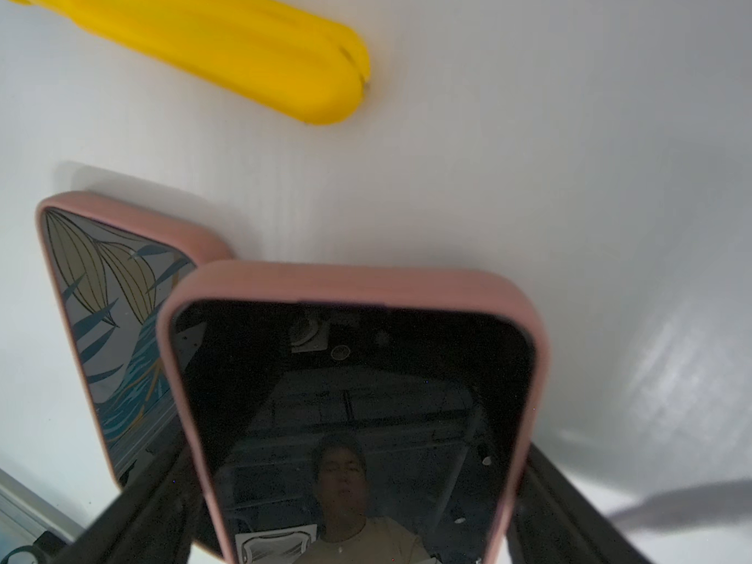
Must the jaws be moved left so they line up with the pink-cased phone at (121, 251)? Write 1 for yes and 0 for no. 1
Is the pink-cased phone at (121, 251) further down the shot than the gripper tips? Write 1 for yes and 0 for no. 0.
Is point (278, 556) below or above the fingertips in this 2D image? Point (278, 556) appears below the fingertips in the 2D image.
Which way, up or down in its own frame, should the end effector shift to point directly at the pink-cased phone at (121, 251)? Shift up.
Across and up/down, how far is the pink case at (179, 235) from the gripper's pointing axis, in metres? It's 0.047 m to the left and 0.042 m up in the gripper's frame.
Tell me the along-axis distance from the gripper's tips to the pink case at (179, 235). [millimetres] 28 mm.
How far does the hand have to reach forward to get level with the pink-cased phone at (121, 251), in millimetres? Around 32 mm forward.
